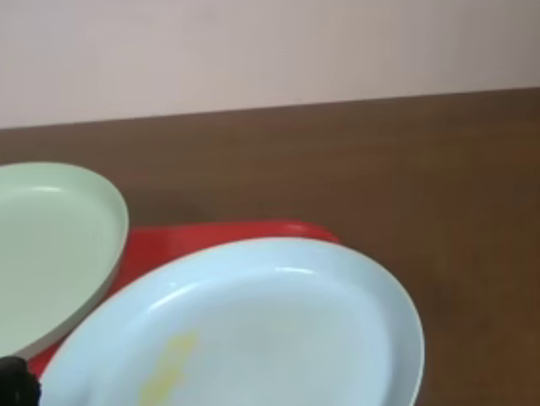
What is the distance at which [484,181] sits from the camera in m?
0.471

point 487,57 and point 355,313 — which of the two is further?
point 487,57

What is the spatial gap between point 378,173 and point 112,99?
0.295 metres

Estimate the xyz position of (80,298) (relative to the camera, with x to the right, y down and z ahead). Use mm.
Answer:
(-113, 57, 388)

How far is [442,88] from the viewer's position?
61.8cm

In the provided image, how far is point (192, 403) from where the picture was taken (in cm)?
30.9

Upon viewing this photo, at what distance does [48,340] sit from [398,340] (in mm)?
194

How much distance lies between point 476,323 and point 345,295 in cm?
7.7

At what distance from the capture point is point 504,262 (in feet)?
1.265

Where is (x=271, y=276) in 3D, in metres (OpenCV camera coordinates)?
(0.002, 0.043, 0.371)

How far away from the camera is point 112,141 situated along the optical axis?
0.605 metres

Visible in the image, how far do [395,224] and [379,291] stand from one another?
11.5 centimetres

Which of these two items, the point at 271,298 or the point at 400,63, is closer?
the point at 271,298

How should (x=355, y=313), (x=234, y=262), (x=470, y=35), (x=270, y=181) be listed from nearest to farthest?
1. (x=355, y=313)
2. (x=234, y=262)
3. (x=270, y=181)
4. (x=470, y=35)

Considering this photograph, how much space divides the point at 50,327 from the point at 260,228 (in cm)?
14.2

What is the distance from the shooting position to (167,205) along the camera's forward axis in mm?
492

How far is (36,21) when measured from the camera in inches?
23.54

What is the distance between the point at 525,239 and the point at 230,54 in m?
0.341

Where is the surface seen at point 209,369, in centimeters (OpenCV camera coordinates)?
(-3.0, 8.4, 32.4)

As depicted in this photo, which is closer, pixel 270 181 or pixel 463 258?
pixel 463 258

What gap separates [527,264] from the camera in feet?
1.250

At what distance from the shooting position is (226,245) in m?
0.381

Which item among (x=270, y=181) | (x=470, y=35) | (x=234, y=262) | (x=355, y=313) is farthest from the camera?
(x=470, y=35)
